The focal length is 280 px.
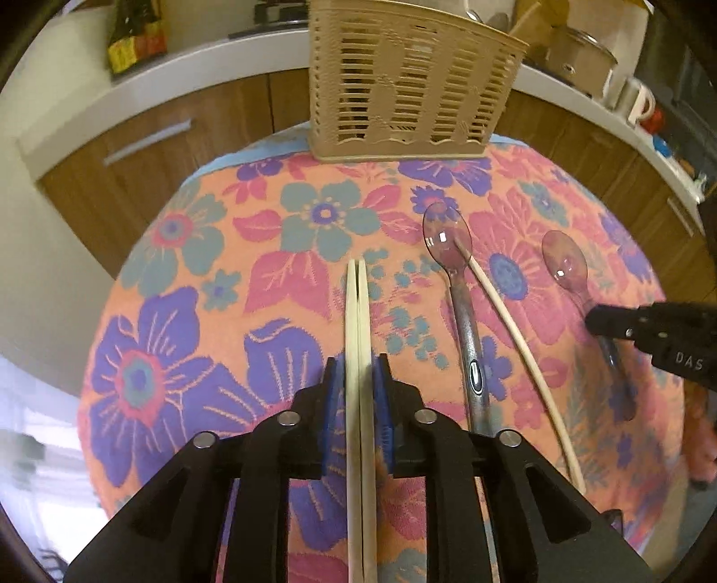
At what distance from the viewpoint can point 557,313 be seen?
162 mm

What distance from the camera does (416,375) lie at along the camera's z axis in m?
0.136

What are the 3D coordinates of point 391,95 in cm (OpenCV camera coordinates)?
(2.6, -15.8, 17.2)

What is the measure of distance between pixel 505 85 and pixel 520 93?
0.258 meters

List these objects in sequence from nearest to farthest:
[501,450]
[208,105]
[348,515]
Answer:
[501,450] < [348,515] < [208,105]

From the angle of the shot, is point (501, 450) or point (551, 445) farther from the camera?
point (551, 445)

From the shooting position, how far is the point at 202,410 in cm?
11.6

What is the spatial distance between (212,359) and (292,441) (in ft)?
0.275

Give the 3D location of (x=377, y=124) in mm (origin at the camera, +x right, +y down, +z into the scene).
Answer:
(16, -143, 195)

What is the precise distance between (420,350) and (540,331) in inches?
3.51

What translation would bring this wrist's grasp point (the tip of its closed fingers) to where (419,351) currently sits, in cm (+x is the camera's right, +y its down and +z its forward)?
(3.3, -0.6, 1.2)

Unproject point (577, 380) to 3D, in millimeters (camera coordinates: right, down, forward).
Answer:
(150, 57, 137)

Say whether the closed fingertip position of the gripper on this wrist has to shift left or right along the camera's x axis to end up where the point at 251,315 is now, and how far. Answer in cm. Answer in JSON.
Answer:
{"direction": "left", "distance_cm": 5.9}

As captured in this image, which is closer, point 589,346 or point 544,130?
point 589,346

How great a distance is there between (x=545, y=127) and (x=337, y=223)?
55.3 centimetres

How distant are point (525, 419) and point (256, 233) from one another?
20.5 cm

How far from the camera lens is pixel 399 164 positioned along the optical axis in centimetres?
22.6

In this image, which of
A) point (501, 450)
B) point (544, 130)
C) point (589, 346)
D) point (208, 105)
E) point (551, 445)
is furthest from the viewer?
point (544, 130)

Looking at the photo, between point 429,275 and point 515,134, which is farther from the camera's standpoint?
point 515,134

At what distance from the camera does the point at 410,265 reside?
0.170m

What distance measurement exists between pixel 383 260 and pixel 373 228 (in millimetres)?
28

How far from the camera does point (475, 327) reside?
148 mm

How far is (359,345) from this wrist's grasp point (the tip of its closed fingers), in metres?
0.012

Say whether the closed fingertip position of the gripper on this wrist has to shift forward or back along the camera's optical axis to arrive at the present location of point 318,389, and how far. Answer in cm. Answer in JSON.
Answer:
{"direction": "back", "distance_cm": 3.3}

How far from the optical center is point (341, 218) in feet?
0.607

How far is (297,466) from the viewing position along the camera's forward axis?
0.064 meters

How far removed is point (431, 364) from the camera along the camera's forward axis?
0.139 meters
